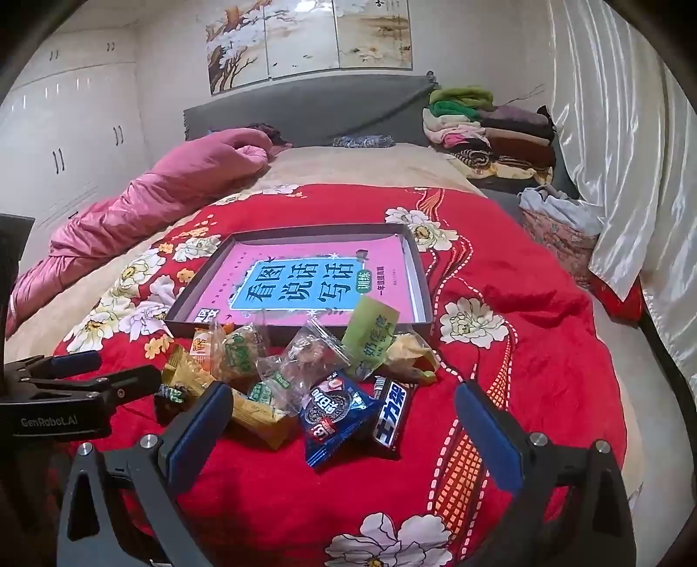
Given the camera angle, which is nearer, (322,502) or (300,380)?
(322,502)

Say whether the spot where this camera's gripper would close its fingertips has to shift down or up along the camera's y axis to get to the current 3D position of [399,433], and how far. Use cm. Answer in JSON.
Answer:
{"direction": "down", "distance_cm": 6.1}

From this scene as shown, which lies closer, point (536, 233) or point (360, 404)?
point (360, 404)

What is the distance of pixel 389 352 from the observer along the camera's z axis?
0.730 ft

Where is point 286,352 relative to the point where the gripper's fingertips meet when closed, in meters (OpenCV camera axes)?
(-0.049, 0.002, 0.082)

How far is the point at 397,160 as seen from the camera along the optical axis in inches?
43.10

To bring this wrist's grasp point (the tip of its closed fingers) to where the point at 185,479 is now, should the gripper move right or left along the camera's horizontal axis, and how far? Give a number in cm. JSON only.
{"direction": "left", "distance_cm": 5.2}

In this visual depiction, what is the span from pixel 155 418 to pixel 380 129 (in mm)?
2137

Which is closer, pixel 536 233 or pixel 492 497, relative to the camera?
pixel 492 497

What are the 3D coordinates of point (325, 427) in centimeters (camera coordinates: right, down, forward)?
(-1.5, 8.7, 17.5)

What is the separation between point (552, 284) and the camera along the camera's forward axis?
0.955 ft

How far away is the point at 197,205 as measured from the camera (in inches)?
30.17

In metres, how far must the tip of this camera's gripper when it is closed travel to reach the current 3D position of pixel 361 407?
0.059

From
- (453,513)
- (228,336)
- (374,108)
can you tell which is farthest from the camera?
(374,108)

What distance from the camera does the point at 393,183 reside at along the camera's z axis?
2.450ft

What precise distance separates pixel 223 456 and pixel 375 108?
2200mm

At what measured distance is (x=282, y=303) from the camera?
1.050 feet

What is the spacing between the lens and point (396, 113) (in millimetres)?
1633

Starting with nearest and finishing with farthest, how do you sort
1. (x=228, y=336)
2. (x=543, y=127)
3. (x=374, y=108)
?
(x=228, y=336)
(x=543, y=127)
(x=374, y=108)

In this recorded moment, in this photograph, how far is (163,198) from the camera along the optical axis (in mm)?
652

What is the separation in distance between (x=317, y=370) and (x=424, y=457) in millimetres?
110

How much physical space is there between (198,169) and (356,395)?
871 millimetres

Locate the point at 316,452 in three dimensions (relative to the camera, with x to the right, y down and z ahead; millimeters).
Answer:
(-21, 105, 170)

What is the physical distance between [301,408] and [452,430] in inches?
4.81

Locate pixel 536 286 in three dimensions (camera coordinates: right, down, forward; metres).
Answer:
(0.256, -0.025, 0.292)

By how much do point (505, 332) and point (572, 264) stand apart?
128.2cm

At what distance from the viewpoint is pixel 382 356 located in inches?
9.16
